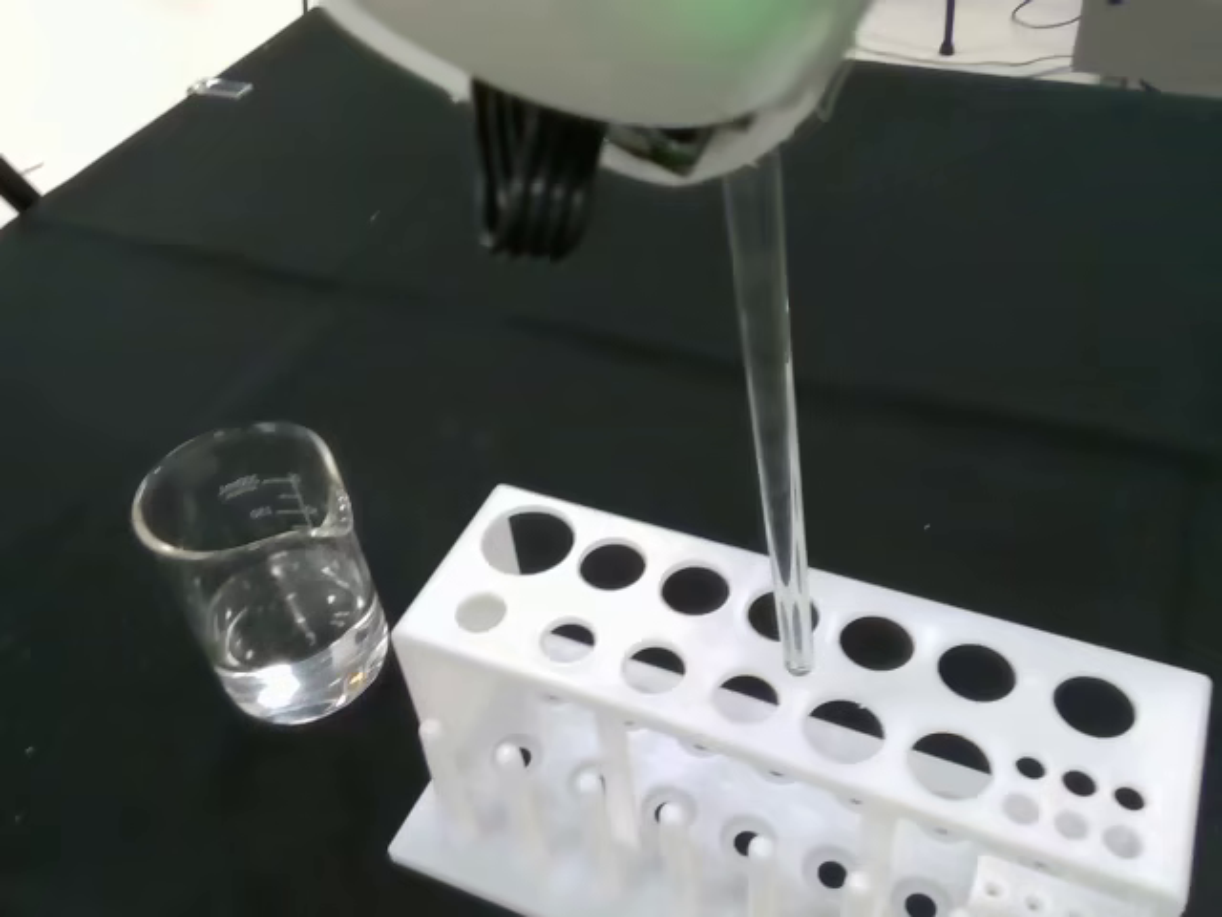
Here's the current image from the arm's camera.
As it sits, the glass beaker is 10.0 centimeters tall.
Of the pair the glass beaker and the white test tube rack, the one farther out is the glass beaker.
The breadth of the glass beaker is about 6.6 centimeters.
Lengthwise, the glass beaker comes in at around 11.4 centimeters.
